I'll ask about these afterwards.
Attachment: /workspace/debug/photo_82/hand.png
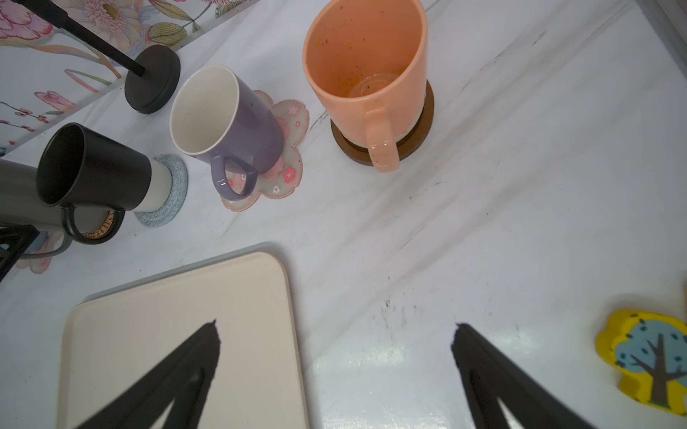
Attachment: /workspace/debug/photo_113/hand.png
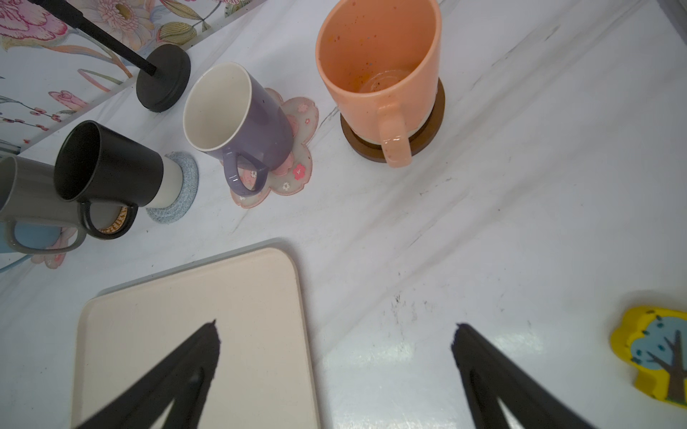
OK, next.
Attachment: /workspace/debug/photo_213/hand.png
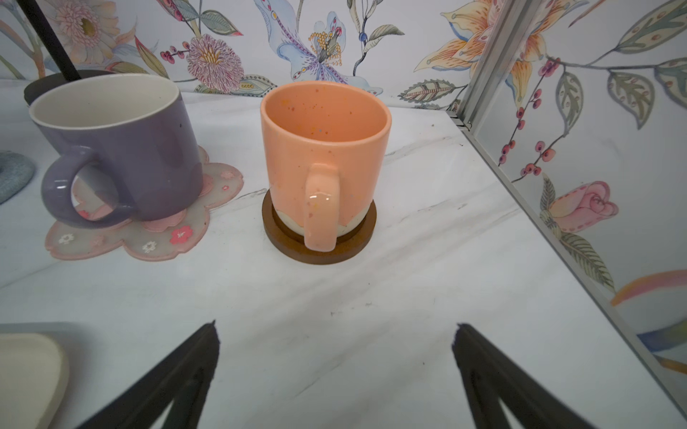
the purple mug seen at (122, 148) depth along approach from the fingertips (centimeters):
10
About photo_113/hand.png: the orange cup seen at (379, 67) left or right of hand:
right
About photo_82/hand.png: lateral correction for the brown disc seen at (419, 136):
right
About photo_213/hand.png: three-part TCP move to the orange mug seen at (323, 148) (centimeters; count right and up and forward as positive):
+0, +5, +7
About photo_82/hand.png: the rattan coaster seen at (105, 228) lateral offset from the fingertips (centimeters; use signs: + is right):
-29
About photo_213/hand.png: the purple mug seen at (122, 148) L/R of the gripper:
left
